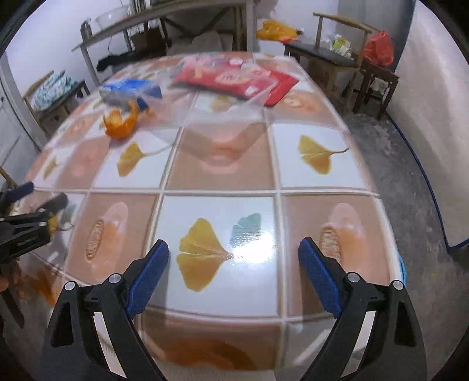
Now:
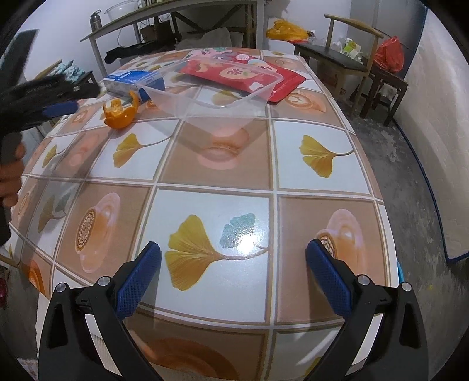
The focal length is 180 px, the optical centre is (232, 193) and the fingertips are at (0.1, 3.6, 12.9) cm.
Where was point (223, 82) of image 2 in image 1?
[218, 88]
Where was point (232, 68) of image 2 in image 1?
[227, 73]
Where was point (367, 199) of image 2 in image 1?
[364, 193]
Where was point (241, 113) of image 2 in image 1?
[240, 118]
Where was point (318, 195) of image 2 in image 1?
[319, 192]
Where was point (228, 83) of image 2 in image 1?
[224, 88]
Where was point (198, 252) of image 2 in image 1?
[209, 253]
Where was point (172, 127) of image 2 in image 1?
[173, 135]
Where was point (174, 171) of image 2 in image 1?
[179, 178]
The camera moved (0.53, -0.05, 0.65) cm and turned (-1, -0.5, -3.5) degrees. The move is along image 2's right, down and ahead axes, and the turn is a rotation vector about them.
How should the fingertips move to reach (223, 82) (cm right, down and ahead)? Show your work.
Match in image 1: (218, 88)
Lens distortion: too large to triangulate
Estimated depth ~ 22.5 cm
Right of the camera ~ -1.4 cm
Down from the camera ~ -16.0 cm
From the fingertips = (right, down, depth) - fingertips = (-1.4, -16.0, 22.5) - (0.1, 3.6, 12.9) = (-1.5, -19.6, 9.6) cm
Between the fingers? no
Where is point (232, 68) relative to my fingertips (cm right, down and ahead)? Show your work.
Match in image 1: (227, 73)
Lens distortion: too large to triangulate
Estimated depth ~ 24.0 cm
Right of the camera ~ 0.0 cm
Down from the camera ~ -20.2 cm
From the fingertips = (right, down, depth) - fingertips = (0.0, -20.2, 24.0) - (0.1, 3.6, 12.9) = (-0.1, -23.8, 11.1) cm
Between the fingers? no
